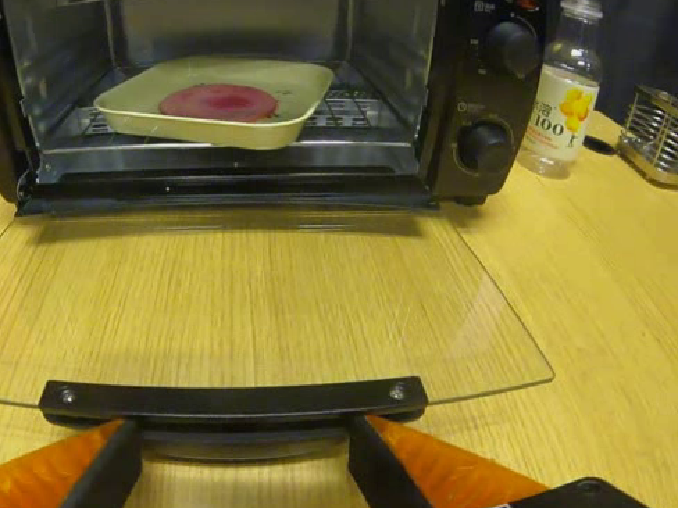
Between the pale tray @ 145,108 and the point at 595,371, the one closer to the camera is the point at 595,371.
The distance from the black electric oven @ 492,74 to the point at 156,294 is 228 millimeters.
Of the pair the black electric oven @ 492,74 and the point at 530,231, the one farther out is the point at 530,231.
Of the point at 393,314 and the point at 386,200, the one with the larger depth is the point at 386,200.
Along the camera's viewing axis, the point at 156,294 is 214 millimeters out.
Seen from the camera, of the point at 292,379 and the point at 289,165 the further one is the point at 289,165.
The 3D distance between the point at 289,165 and the pale tray @ 145,108 comes to 104 millimeters.
As the crow flies, the point at 595,371 to the point at 530,231 is 128 millimeters.
